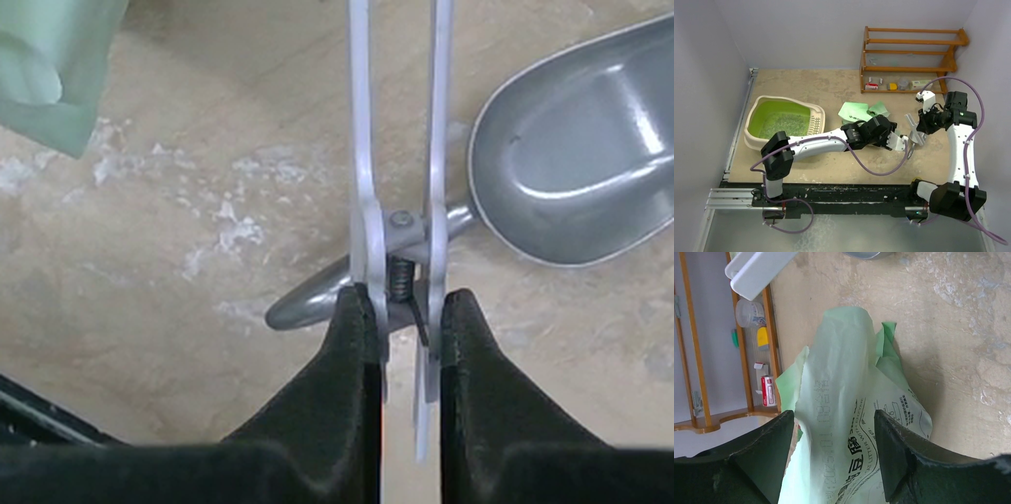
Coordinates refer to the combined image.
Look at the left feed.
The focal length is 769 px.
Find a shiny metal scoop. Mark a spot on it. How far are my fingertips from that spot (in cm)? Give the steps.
Where the fingertips would meet: at (414, 301), depth ≈ 15.0 cm
Shiny metal scoop: at (641, 152), depth ≈ 32.3 cm
Ahead = object depth − fingertip depth = 32.3 − 15.0 = 17.3 cm
Right of the fingertips ≈ 9.5 cm
Down from the fingertips ≈ -4.4 cm
Total distance = √(ahead² + right² + down²) = √(17.3² + 9.5² + (-4.4)²) = 20.2 cm
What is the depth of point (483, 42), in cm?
31.8
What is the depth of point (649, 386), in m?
0.35
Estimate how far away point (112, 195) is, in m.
0.33
